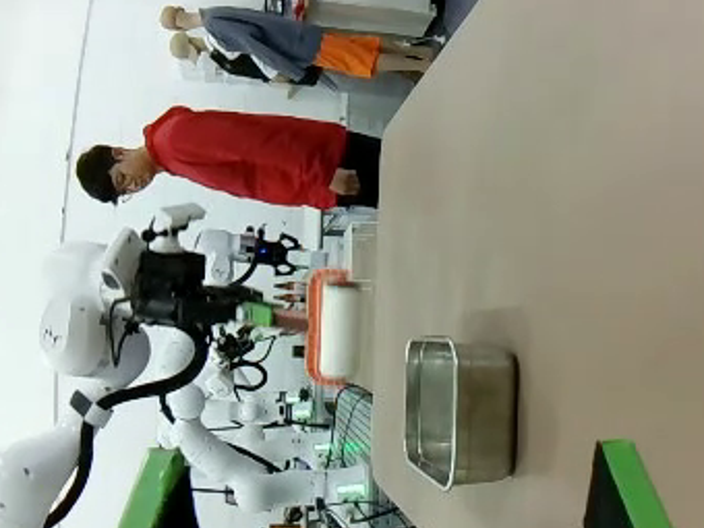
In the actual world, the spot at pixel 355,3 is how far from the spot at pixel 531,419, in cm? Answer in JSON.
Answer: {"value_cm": 366.1}
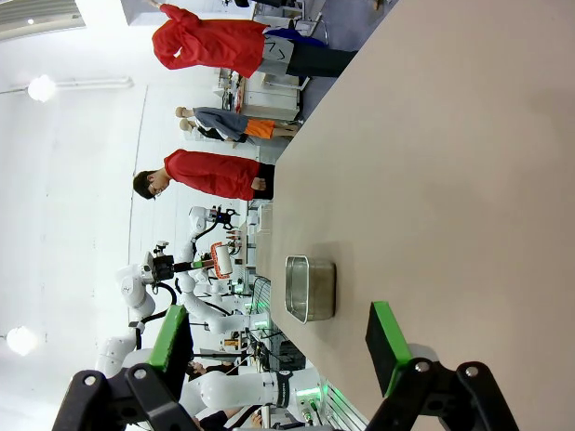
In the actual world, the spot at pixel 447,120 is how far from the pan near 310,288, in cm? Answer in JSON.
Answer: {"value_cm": 36.3}
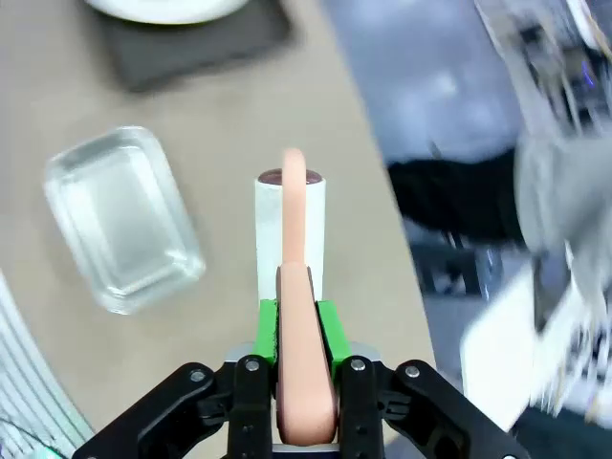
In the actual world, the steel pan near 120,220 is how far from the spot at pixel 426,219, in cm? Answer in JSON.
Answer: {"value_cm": 100.2}
